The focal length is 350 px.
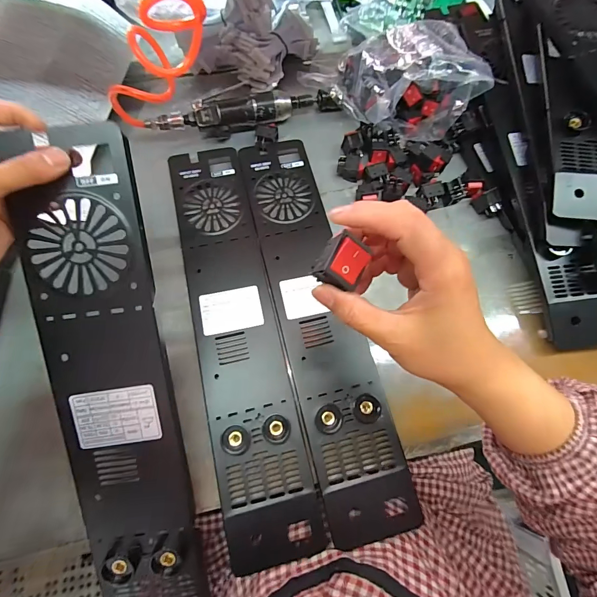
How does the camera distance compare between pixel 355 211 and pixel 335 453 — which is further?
pixel 335 453

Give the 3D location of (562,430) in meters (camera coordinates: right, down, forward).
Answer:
(0.171, 0.085, 0.228)

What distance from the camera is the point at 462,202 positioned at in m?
0.506

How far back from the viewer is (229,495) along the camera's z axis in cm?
35.9

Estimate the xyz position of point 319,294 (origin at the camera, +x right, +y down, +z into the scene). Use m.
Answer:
(0.013, -0.002, 0.224)

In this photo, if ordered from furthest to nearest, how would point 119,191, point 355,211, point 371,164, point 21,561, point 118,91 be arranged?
point 21,561 > point 371,164 > point 118,91 > point 119,191 > point 355,211

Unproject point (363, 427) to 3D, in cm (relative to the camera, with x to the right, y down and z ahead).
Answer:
(7.1, 14.2, 38.5)

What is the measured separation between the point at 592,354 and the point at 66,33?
31.94 inches

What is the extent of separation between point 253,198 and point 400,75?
23.1 centimetres

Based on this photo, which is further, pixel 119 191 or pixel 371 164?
pixel 371 164

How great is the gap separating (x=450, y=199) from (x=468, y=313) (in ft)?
1.097

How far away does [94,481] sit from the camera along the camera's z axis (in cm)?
31.5

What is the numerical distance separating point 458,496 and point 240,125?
0.582m

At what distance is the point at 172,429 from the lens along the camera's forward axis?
0.312 meters

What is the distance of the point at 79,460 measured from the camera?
12.21 inches

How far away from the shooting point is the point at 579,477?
21.9cm

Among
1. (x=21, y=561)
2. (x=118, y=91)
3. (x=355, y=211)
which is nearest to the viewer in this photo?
(x=355, y=211)

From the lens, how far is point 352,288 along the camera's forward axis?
0.707ft

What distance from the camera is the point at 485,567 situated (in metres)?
0.388

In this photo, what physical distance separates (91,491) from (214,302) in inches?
8.50

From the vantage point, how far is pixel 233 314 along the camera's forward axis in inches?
16.46

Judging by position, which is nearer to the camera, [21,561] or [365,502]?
[365,502]

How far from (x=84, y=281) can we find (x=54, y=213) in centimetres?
5.6
